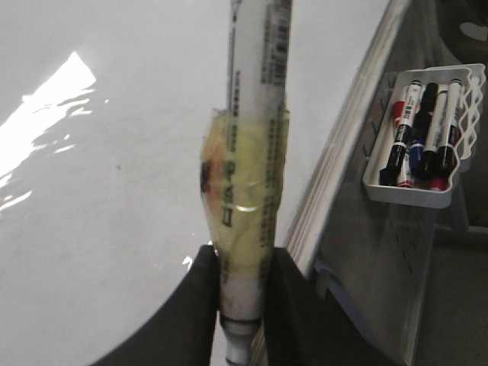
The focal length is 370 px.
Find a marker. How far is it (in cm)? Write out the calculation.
Location: (242, 154)
Edges: (200, 176), (281, 184)
Size in the image = sqrt((281 - 200)^2 + (184 - 176)^2) = 81 px
True size ≈ 2.0 cm
Distance = focal length * true size / size in the image = 370 * 2.0 / 81 = 9.1 cm
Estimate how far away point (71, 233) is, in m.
0.176
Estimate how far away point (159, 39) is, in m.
0.239
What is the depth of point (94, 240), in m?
0.179
